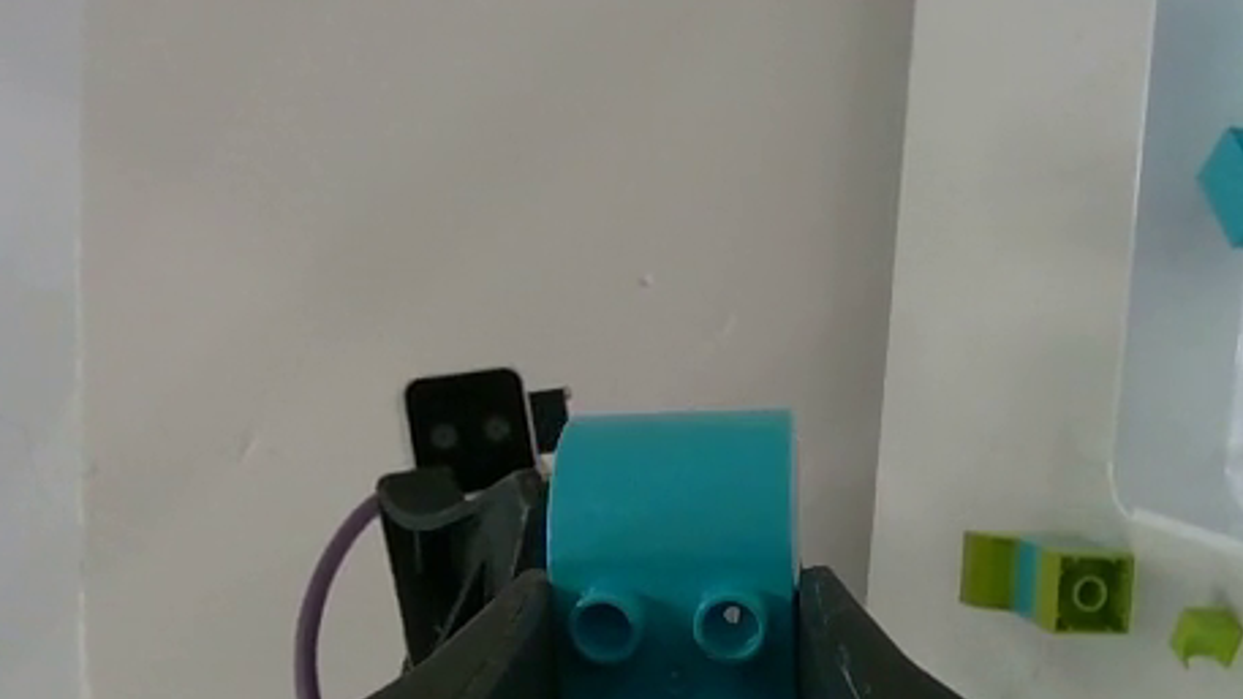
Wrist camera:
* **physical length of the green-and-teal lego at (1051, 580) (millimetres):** 71
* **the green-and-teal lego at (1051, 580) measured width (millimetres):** 34
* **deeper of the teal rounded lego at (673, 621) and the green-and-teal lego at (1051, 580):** green-and-teal lego
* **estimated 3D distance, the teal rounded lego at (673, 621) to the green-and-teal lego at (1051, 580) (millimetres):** 308
